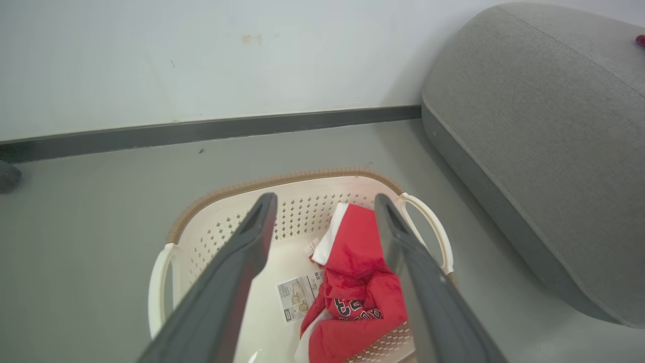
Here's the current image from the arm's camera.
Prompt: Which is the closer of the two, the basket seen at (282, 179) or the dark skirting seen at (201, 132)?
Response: the basket

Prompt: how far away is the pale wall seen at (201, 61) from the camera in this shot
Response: 0.39 meters

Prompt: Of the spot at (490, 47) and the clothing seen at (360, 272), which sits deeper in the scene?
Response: the spot at (490, 47)

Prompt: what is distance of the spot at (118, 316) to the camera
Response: 0.31 meters

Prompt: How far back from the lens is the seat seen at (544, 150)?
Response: 0.36 meters

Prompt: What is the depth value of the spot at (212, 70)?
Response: 0.41 meters

